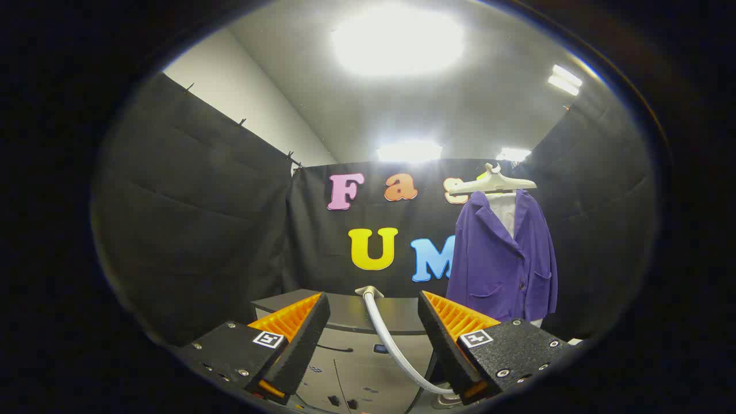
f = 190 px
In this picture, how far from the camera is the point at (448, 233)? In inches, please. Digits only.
44.3
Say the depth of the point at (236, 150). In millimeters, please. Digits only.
793
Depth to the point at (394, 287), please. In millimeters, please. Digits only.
1049
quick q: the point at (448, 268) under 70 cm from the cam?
No
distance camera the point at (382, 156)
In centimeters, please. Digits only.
342.6
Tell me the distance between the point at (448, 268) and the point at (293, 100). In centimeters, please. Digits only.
273.5
